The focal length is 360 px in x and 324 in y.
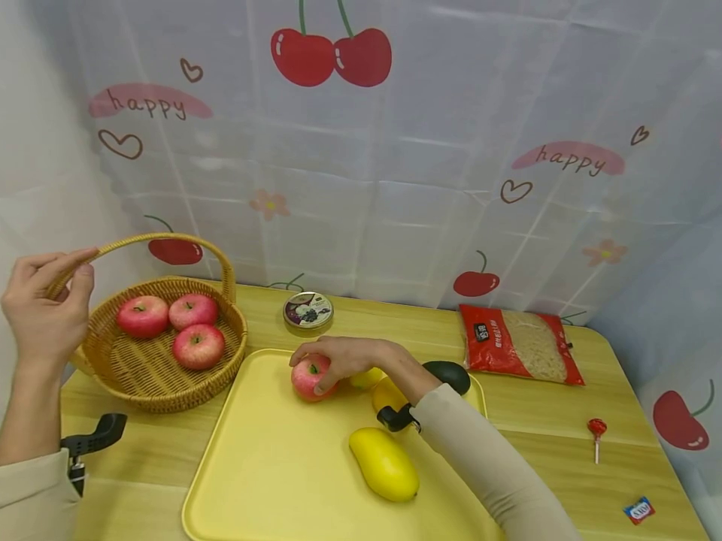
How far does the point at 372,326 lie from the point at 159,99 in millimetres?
538

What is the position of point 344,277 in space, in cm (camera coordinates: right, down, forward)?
(-3.4, 1.6, 75.6)

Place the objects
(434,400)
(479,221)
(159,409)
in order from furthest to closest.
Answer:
(479,221) → (159,409) → (434,400)

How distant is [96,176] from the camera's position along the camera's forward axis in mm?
587

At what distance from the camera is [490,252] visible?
67.9 cm

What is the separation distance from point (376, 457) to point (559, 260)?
0.502 m

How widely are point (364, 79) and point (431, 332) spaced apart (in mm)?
508

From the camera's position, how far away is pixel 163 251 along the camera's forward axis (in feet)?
2.336

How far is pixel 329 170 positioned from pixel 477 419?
440 millimetres

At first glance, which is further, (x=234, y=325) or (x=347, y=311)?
(x=347, y=311)

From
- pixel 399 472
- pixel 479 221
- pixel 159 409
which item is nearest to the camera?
pixel 399 472

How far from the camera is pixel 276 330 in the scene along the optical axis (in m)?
0.728

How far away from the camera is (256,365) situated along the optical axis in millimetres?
644

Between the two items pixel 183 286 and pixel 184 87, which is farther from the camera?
pixel 183 286

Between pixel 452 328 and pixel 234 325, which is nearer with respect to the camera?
pixel 234 325

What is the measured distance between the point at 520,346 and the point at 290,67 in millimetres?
641

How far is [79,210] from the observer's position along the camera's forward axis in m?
0.621

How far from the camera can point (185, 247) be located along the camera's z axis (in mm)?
721

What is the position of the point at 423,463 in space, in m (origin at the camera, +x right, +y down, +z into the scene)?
(0.095, 0.326, 0.542)

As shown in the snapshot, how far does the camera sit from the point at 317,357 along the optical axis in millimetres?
590

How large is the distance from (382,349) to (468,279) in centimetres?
31.9

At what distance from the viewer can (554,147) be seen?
0.512 metres

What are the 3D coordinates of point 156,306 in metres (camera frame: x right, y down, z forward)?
(-0.355, 0.069, 0.638)
